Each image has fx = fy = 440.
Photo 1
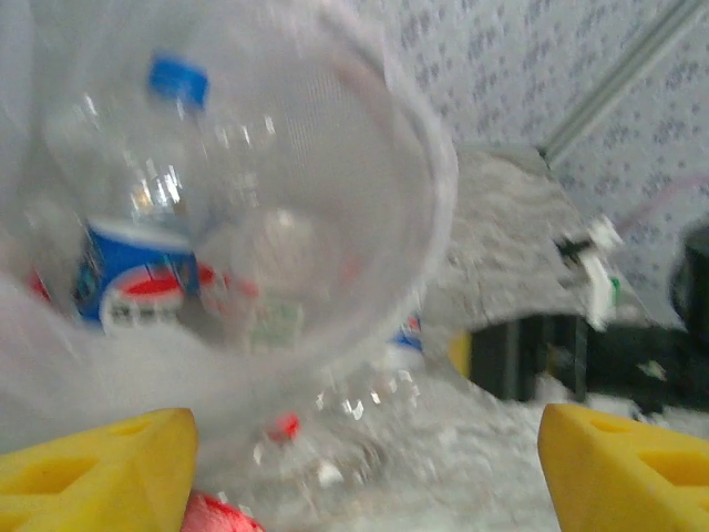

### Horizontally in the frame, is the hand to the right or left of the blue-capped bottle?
right

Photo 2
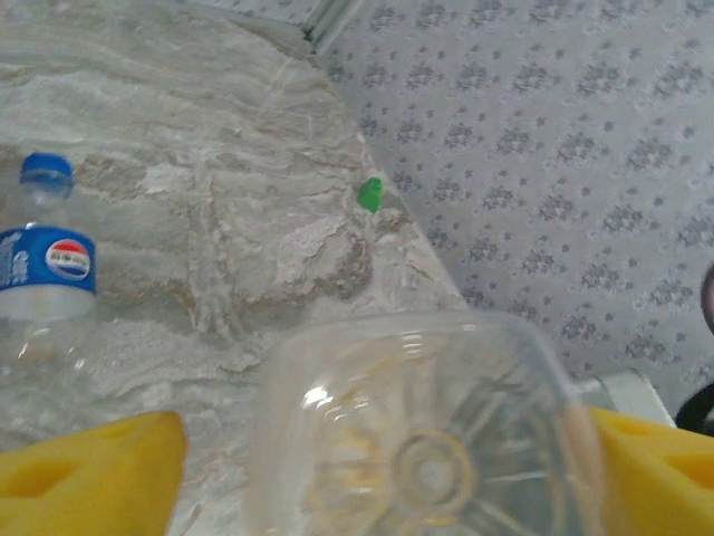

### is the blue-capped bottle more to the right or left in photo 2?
left

